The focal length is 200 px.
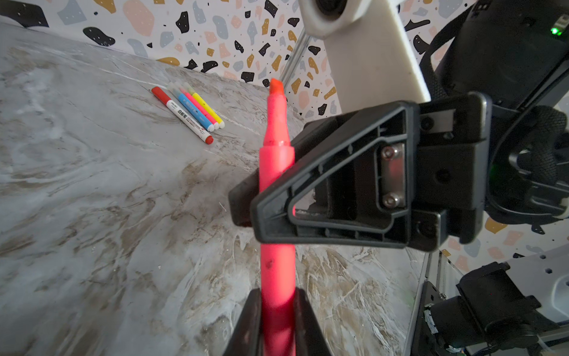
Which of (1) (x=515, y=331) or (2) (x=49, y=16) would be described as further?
(2) (x=49, y=16)

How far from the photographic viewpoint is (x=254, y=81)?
76.4cm

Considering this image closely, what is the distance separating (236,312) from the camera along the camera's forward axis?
0.700 ft

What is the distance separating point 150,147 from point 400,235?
33.2cm

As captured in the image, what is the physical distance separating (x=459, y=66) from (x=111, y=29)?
1.951ft

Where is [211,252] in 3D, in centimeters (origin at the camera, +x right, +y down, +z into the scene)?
(-8.9, 8.5, 24.2)

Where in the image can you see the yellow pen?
(208,109)

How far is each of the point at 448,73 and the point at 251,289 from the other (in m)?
0.263

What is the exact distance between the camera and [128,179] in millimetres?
250

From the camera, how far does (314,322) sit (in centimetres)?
7.0

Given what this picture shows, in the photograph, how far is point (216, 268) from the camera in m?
0.233

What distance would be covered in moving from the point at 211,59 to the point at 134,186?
48.9cm

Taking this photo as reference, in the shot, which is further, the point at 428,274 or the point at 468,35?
the point at 428,274

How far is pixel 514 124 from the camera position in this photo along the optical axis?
0.135 meters

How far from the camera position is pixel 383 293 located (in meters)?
0.355

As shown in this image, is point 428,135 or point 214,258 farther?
point 214,258

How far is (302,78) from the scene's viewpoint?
0.806m

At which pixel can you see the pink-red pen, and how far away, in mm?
(276, 272), 84 mm

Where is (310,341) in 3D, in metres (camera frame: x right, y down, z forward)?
(0.008, 0.048, 0.062)

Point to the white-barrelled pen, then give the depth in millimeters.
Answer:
(183, 116), 372 millimeters
